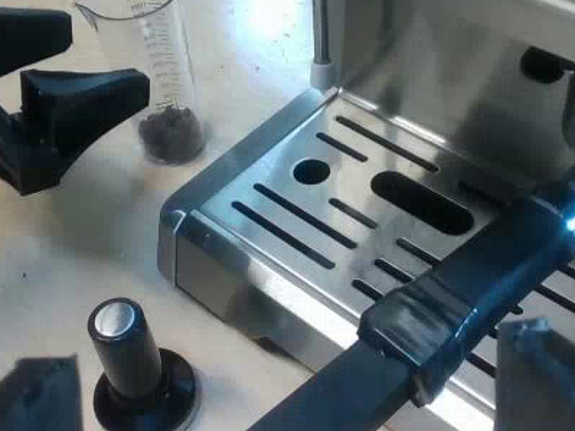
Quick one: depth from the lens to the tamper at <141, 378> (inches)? The tamper at <141, 378> sits about 15.7in away.
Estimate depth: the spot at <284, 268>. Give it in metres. 0.408m or so.
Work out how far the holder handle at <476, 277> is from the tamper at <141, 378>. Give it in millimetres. roughly 190mm
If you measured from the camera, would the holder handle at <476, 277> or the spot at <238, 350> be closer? The holder handle at <476, 277> is closest.
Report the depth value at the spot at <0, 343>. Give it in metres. Depth: 0.466m.
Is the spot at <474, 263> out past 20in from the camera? No.
